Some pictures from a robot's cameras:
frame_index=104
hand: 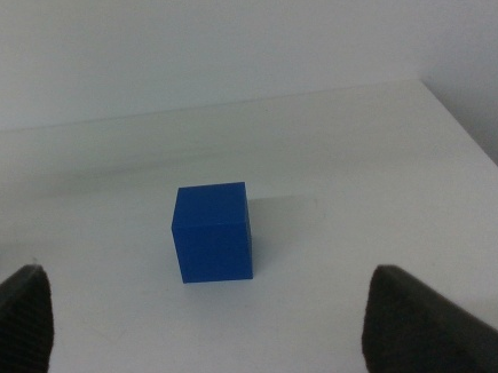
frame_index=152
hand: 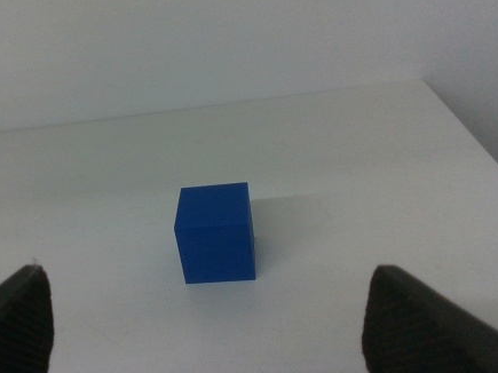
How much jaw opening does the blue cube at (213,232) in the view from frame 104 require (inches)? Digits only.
2.0
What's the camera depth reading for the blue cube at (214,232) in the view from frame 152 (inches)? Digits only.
13.2
